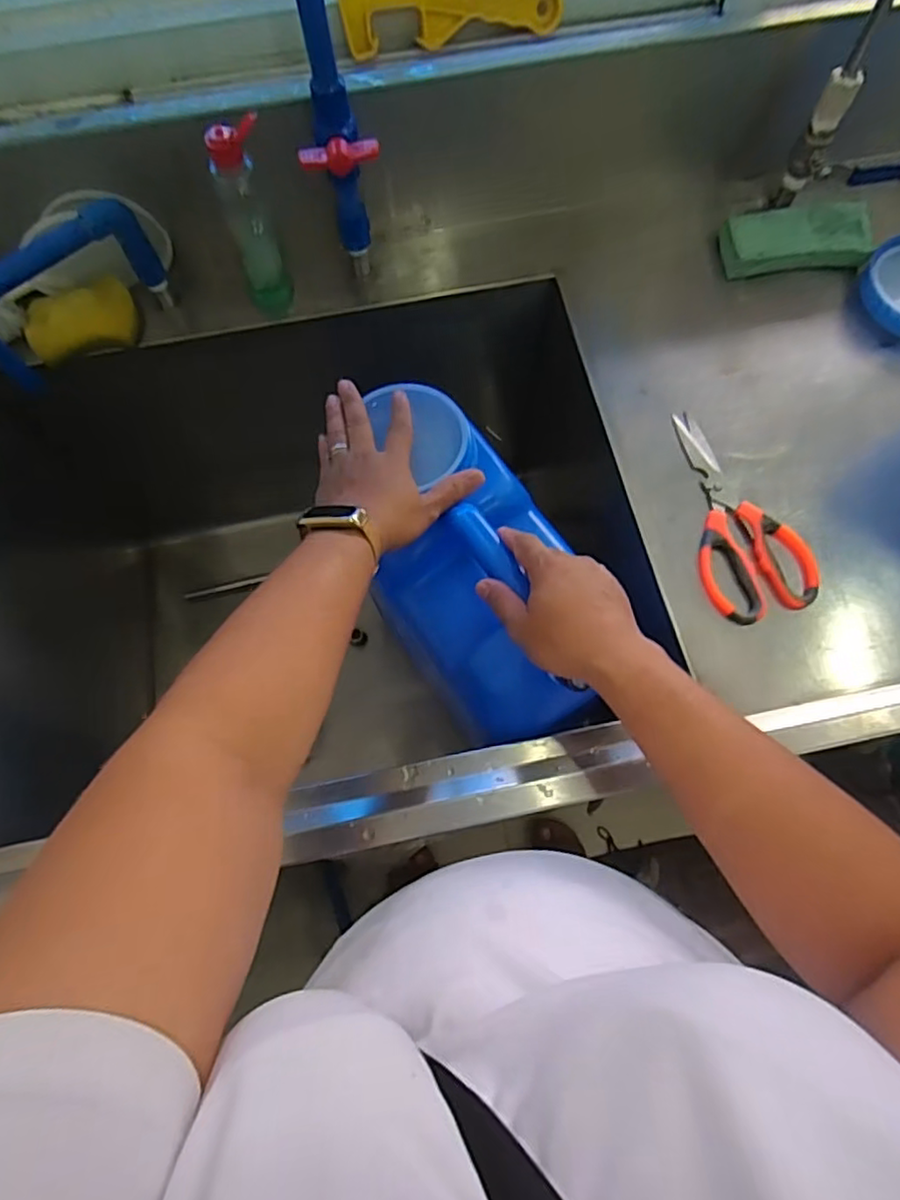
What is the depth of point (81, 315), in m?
0.610
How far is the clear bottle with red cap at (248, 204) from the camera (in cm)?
58.9
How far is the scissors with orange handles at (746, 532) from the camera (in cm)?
55.3
